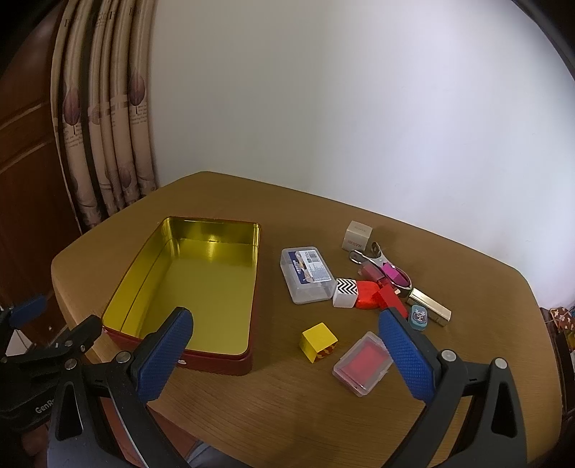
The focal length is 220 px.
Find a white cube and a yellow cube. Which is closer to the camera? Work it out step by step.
White cube: pixel (356, 236), depth ≈ 37.3 cm
Yellow cube: pixel (318, 341), depth ≈ 21.5 cm
Depths: 21.5 < 37.3
Closer to the camera: yellow cube
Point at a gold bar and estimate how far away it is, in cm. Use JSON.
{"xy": [429, 306], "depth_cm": 27.8}
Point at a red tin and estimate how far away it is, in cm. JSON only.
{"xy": [187, 288], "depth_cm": 28.9}
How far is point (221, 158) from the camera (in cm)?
65.5
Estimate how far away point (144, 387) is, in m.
0.053
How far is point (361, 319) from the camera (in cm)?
27.5
